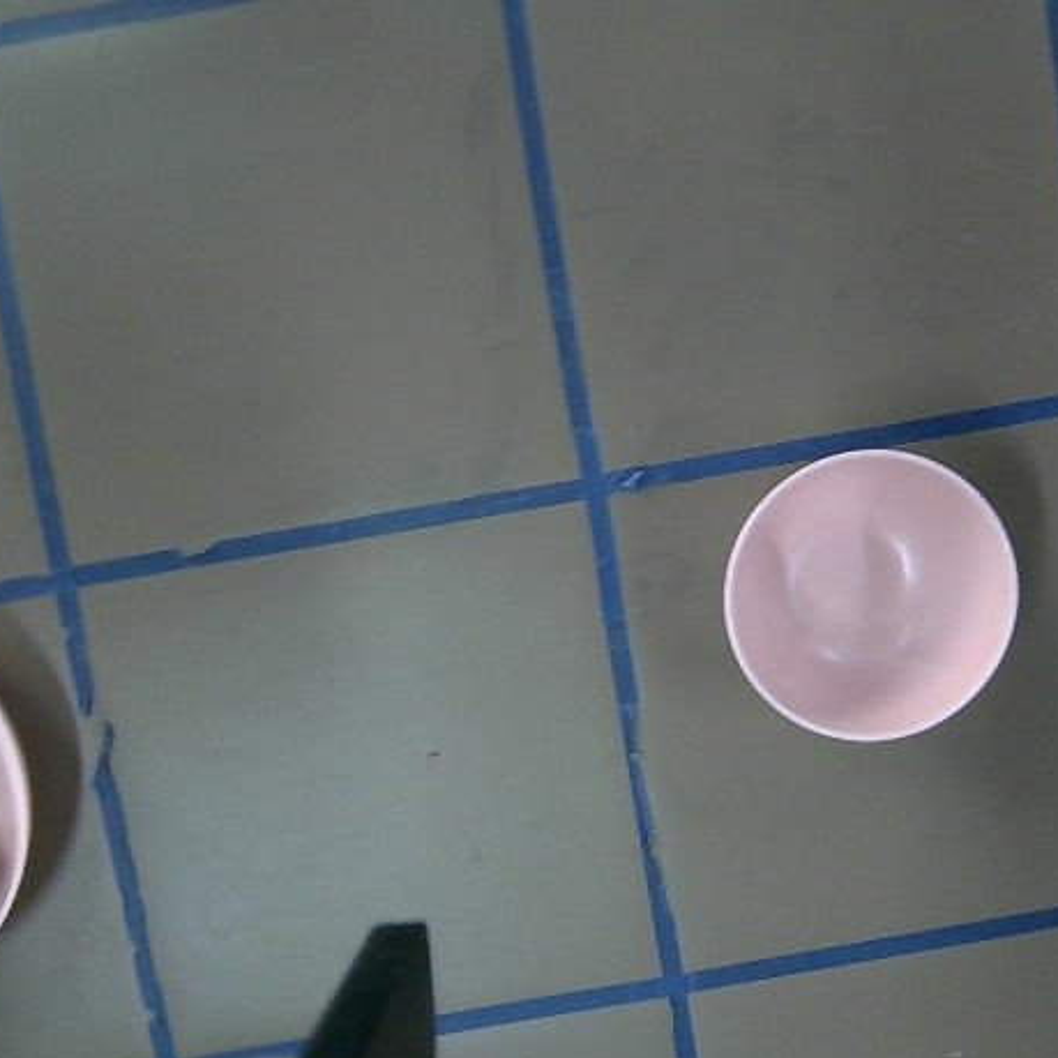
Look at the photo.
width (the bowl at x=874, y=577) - 119 mm.
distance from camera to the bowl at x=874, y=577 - 484 mm.
